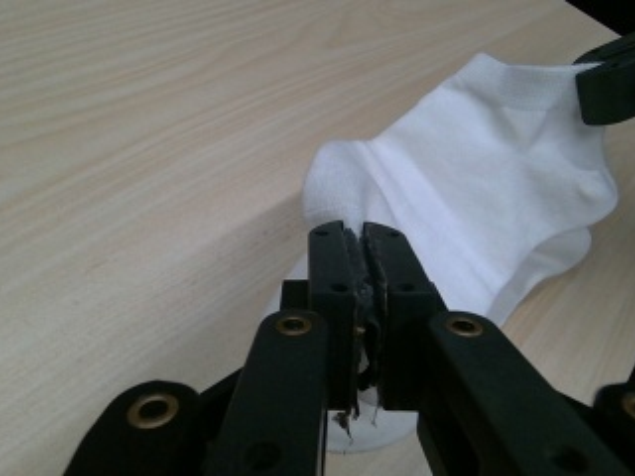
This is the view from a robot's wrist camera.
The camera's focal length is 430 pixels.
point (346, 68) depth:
27 centimetres.
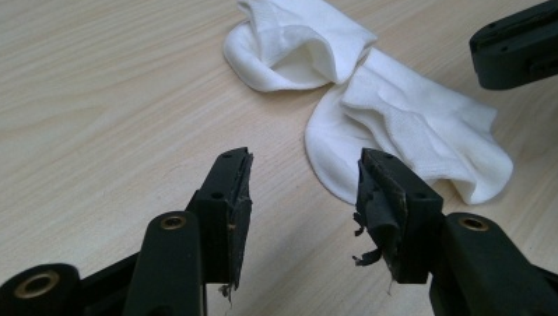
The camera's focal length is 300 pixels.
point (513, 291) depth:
5 centimetres.
